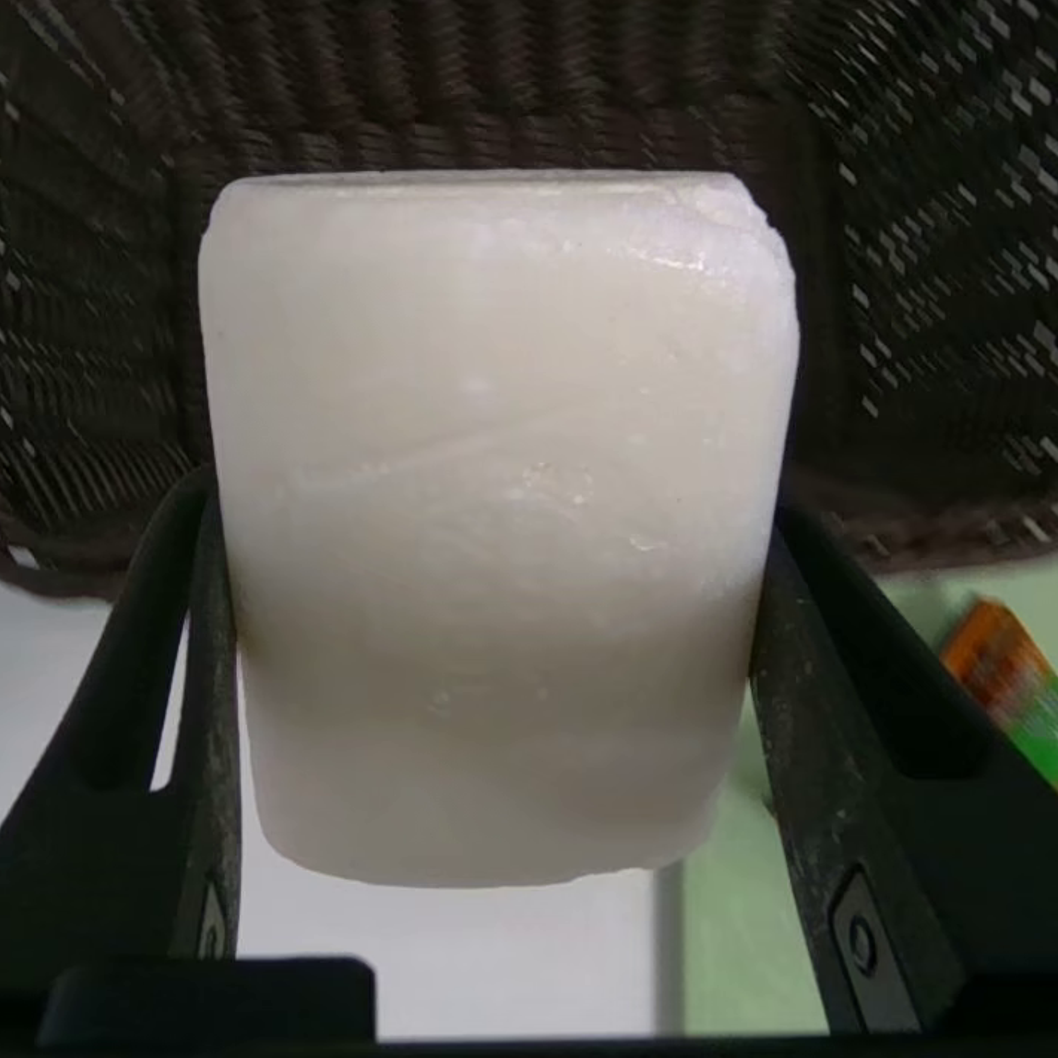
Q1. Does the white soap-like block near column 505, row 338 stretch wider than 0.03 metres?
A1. Yep

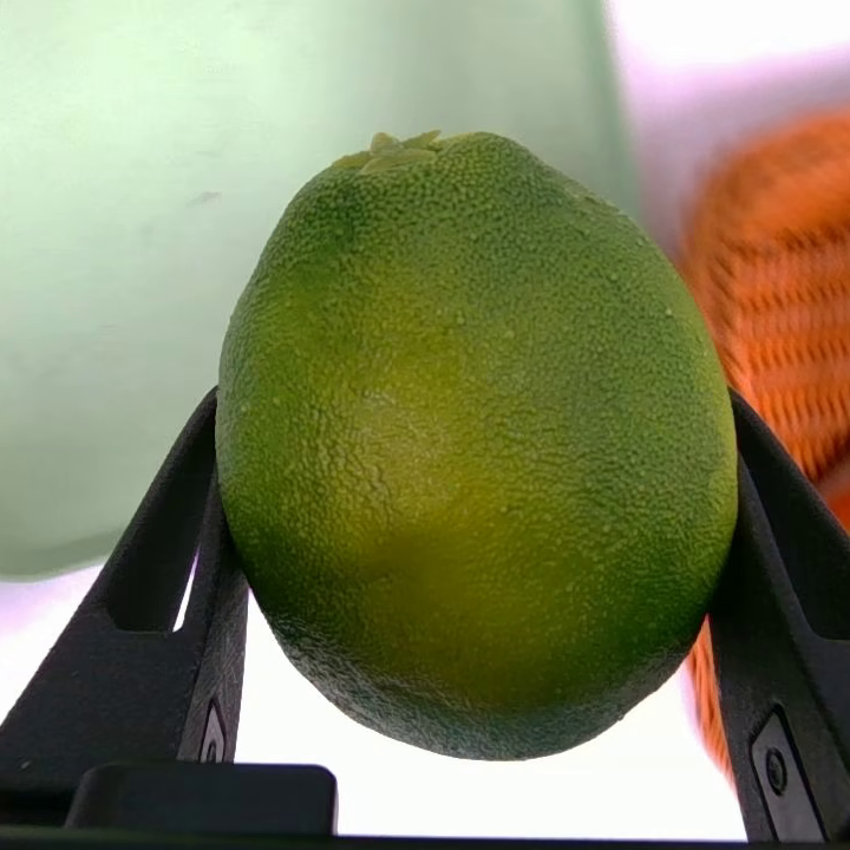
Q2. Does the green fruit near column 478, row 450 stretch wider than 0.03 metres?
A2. Yep

